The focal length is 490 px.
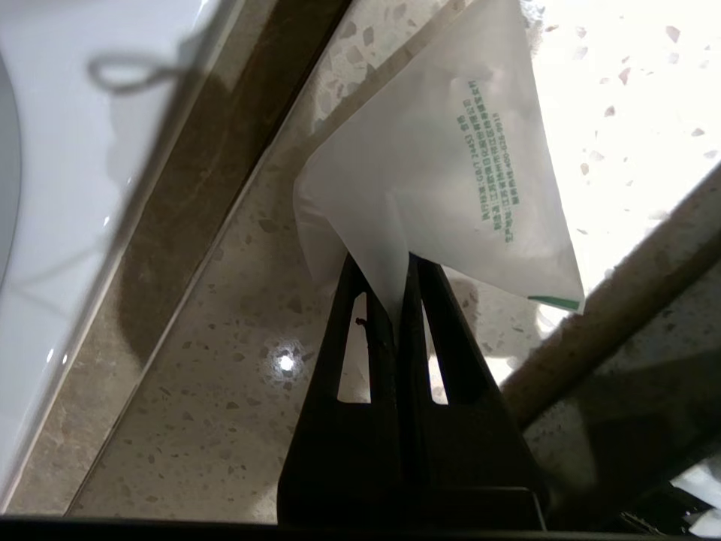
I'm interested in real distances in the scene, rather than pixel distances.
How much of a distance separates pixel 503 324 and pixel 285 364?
6.6 cm

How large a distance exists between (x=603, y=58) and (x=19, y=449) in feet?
1.897

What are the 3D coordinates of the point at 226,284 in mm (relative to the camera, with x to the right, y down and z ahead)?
(-38, 4, 137)

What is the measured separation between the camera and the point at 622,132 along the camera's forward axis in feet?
0.395

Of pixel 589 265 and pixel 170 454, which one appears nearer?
pixel 589 265

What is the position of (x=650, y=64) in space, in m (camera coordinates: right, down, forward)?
(0.067, -0.048, 0.114)

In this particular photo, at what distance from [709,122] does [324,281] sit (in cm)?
10.3

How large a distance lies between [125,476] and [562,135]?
176 millimetres

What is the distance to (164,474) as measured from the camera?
0.168 m

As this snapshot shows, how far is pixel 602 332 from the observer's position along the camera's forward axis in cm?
14.3

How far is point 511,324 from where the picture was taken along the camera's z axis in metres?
0.142

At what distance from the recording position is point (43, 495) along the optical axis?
0.523 metres

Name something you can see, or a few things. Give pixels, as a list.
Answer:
- white sachet (445, 173)

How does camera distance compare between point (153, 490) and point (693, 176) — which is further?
point (153, 490)

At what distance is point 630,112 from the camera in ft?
0.389

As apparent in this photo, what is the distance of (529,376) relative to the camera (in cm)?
14.9

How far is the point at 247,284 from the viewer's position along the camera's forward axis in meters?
0.137
